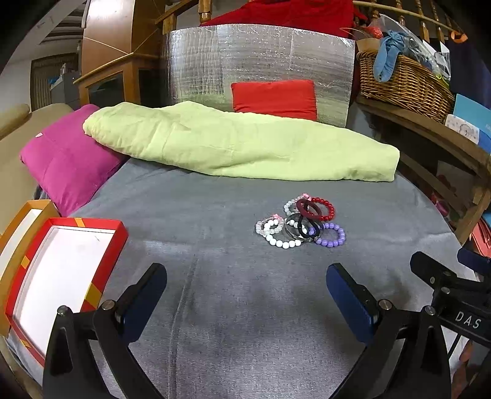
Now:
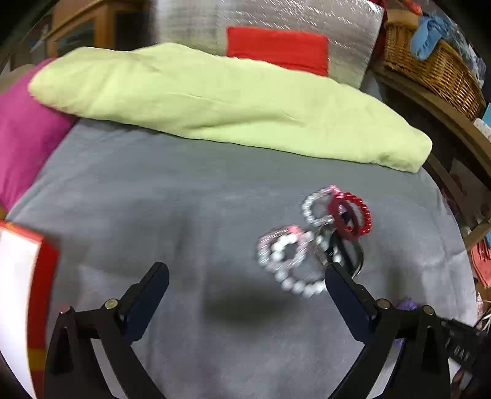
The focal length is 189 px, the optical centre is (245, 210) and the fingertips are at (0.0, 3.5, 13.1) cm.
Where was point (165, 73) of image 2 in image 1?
[194, 131]
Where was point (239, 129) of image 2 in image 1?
[244, 167]
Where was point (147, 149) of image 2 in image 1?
[184, 181]
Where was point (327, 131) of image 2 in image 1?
[305, 161]
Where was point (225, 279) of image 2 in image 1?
[237, 241]
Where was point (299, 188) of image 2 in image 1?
[282, 197]
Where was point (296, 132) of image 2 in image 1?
[283, 165]
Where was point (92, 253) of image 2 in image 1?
[152, 234]
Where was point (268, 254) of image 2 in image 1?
[261, 229]
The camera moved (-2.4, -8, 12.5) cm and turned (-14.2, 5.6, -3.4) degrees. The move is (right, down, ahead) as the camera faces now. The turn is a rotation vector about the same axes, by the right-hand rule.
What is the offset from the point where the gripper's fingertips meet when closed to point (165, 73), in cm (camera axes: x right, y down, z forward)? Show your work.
Same point in image 1: (194, 131)
Lens distortion: too large to triangulate
Depth ≈ 20.1 cm
Right of the camera ≈ -11.5 cm
Down from the camera ≈ -19.8 cm
From the fingertips = (right, down, depth) − fingertips = (-11.5, -19.8, 20.1) − (0.0, 3.5, 13.1) = (-11.5, -23.3, 7.0) cm
Between the fingers? no
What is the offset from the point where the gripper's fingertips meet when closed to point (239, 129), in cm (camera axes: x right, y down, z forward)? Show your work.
Same point in image 1: (244, 167)
Lens distortion: too large to triangulate
Depth ≈ 25.9 cm
Right of the camera ≈ -0.8 cm
Down from the camera ≈ -11.8 cm
From the fingertips = (right, down, depth) − fingertips = (-0.8, -11.8, 25.9) − (0.0, 3.5, 13.1) = (-0.8, -15.3, 12.8) cm
Between the fingers? no
